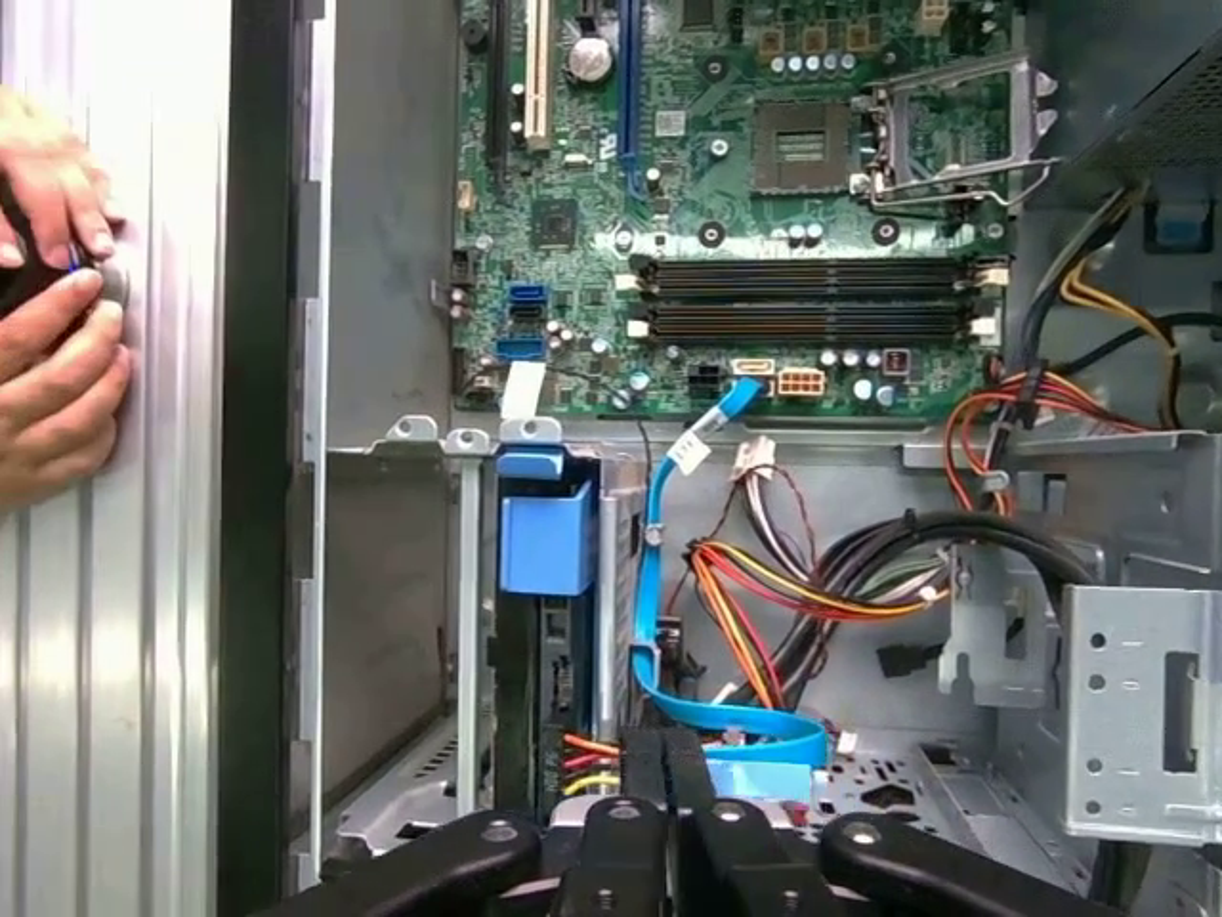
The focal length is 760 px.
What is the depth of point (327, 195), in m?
0.20
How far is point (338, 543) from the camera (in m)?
0.26
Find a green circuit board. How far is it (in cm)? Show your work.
Location: (562, 224)
Edge pixels: (460, 207), (1004, 212)
Size in the image = √((1004 - 460)² + (212 - 207)²) = 544 px
Real size ≈ 23.8 cm
Depth = focal length · real size / size in the image = 760 · 23.8 / 544 = 33.2 cm
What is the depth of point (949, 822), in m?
0.27
